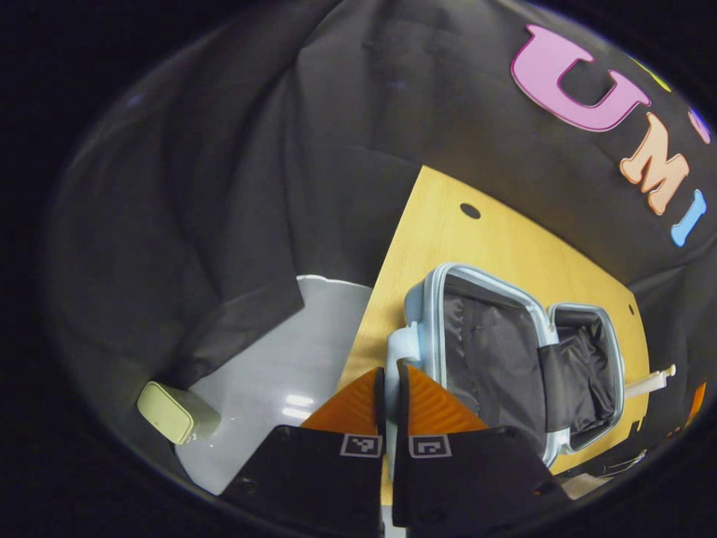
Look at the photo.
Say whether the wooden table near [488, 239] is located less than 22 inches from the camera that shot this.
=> Yes
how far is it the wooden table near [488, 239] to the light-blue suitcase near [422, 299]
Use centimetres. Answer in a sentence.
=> Measured in 3D, the distance from the wooden table near [488, 239] to the light-blue suitcase near [422, 299] is 31.4 centimetres.
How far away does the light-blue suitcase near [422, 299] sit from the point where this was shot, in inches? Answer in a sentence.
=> In camera coordinates, the light-blue suitcase near [422, 299] has a depth of 8.3 inches.
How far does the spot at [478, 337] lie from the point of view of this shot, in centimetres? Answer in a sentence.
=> Seen from the camera, the spot at [478, 337] lies at a depth of 24.1 centimetres.
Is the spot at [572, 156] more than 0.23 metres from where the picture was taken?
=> Yes
